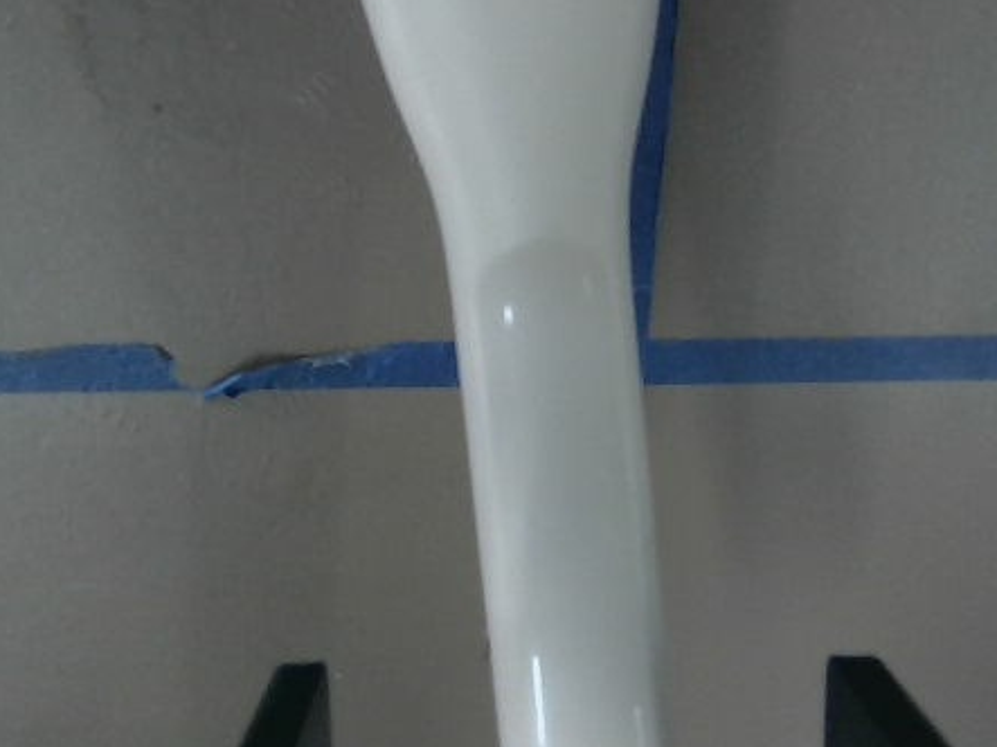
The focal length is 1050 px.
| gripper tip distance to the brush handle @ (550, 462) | 4.8 cm. |
